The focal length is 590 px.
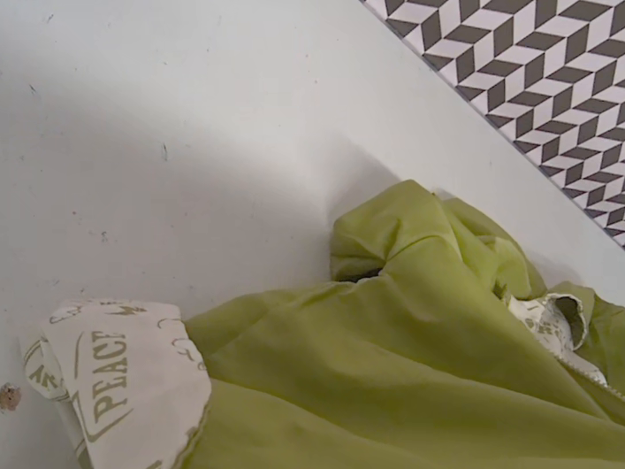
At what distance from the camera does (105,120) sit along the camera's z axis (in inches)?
14.05

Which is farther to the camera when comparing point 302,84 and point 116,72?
point 302,84

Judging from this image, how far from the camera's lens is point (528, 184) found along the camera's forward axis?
0.73 meters

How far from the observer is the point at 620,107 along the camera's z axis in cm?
65.8

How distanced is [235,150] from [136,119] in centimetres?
7.5

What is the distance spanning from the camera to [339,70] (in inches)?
21.28

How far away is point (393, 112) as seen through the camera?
58.2 cm

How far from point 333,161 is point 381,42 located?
0.536 ft

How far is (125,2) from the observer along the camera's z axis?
40.2 centimetres

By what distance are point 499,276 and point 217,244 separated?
23.5 centimetres

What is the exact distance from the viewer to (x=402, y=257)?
0.38m

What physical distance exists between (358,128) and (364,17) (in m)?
0.11

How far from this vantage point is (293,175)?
1.499 ft

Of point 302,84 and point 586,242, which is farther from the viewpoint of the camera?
point 586,242

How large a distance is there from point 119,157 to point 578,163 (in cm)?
55.5

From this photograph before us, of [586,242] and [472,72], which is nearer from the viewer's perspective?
[472,72]

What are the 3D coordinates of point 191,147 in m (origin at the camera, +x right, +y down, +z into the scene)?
(-0.079, -0.049, 0.398)

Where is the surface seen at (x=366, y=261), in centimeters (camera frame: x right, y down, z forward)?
(3.6, 2.0, 40.8)

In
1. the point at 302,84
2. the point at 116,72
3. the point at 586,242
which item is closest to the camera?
the point at 116,72

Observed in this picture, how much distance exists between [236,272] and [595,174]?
0.52 meters

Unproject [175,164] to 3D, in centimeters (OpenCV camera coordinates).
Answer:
(-8.6, -3.8, 38.2)

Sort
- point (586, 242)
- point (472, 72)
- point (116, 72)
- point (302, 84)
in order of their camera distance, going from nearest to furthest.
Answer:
point (116, 72) → point (302, 84) → point (472, 72) → point (586, 242)

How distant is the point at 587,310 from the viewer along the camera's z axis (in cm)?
59.9
